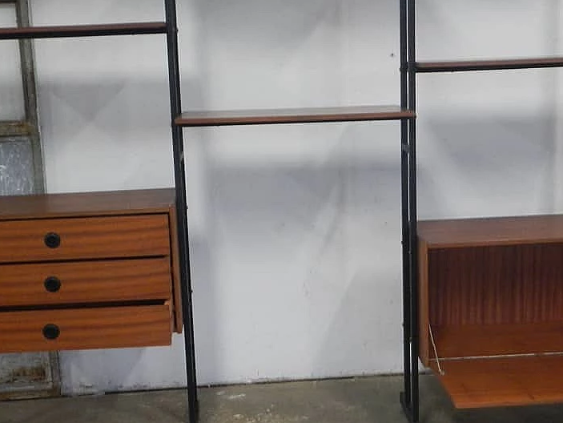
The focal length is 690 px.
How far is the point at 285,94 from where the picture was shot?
2.65 m

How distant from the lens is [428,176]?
2.74 m

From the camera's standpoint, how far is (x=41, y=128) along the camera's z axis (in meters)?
2.63

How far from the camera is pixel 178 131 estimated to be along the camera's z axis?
222 cm

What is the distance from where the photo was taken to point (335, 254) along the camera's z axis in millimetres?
2783

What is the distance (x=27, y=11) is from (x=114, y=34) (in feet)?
1.91

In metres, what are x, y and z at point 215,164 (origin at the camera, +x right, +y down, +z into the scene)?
(-0.26, -0.18, 2.68)

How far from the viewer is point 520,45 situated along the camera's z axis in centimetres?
266

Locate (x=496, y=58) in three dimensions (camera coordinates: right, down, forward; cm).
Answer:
(85, -61, 270)

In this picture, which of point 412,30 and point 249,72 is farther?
point 249,72

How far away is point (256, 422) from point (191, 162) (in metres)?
1.01

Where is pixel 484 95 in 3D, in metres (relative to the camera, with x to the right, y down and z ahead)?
(0.80, -0.45, 2.68)

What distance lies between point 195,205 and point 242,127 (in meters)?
0.36

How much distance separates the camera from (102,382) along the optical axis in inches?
111

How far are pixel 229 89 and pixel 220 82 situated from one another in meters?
0.04

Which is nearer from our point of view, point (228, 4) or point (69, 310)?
point (69, 310)

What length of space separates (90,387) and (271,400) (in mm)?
749

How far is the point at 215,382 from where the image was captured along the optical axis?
2849 mm

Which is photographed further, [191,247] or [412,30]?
[191,247]

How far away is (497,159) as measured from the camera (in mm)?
2730

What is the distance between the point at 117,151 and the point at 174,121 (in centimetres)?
59
